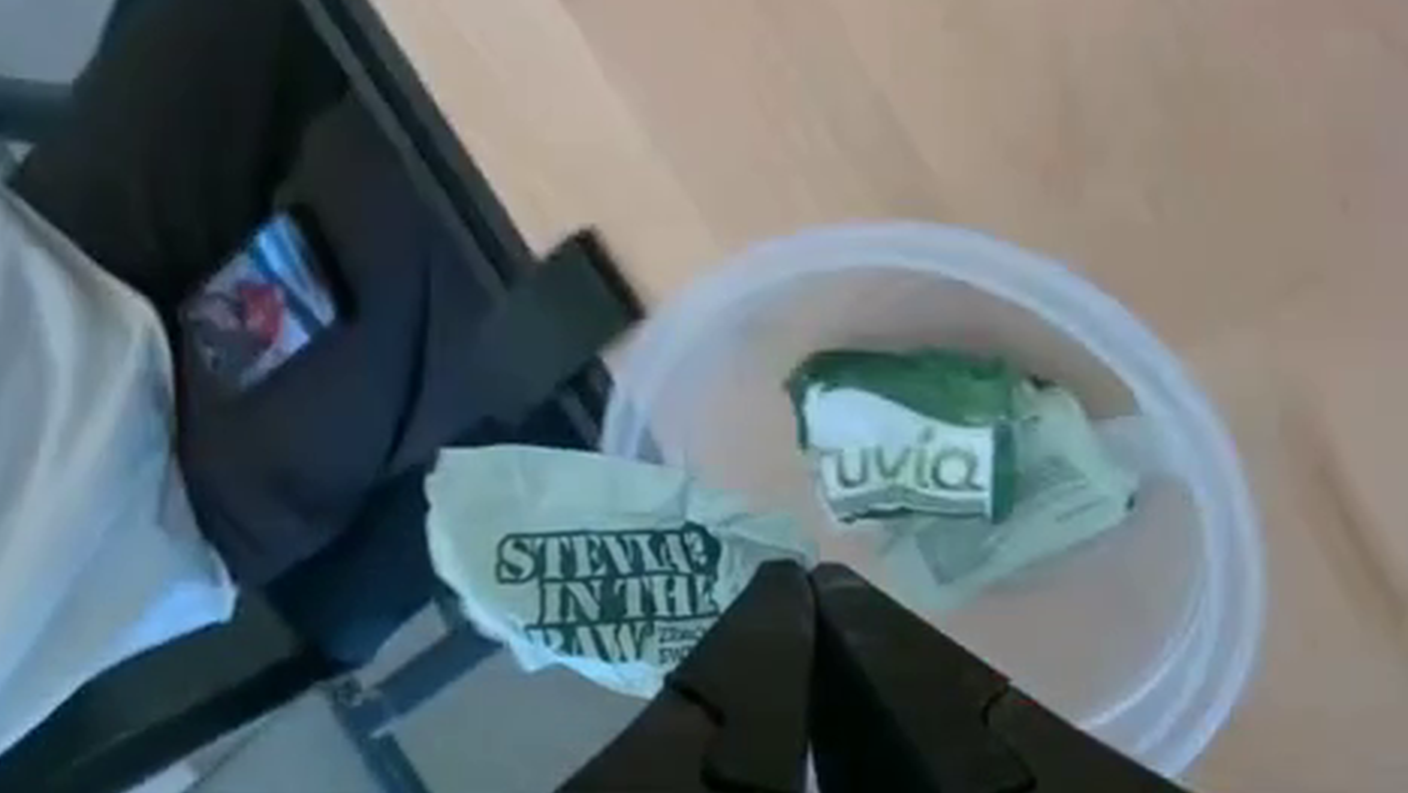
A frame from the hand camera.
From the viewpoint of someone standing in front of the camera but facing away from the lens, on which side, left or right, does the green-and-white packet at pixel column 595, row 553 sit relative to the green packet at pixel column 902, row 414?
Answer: Left
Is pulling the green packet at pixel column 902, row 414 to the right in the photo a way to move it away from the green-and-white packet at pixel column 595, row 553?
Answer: Yes
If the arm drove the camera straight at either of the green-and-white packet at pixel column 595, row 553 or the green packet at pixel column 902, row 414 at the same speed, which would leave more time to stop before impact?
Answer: The green packet
